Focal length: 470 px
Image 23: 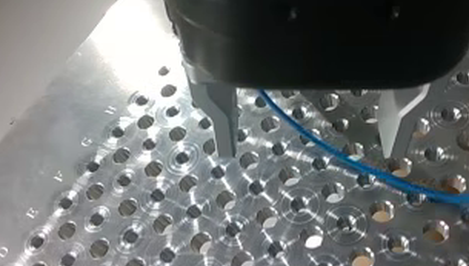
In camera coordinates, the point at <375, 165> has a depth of 185 mm.
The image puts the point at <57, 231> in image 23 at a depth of 214 mm.
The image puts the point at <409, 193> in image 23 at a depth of 175 mm.
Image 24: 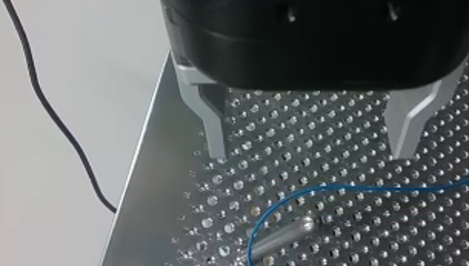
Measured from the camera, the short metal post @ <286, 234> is 283 mm away.
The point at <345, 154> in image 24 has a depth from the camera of 466 mm.
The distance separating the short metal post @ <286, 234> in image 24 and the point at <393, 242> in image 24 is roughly 202 mm.
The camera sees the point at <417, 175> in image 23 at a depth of 177 mm.
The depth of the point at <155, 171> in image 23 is 216 mm.
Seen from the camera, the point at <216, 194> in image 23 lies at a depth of 200 mm.
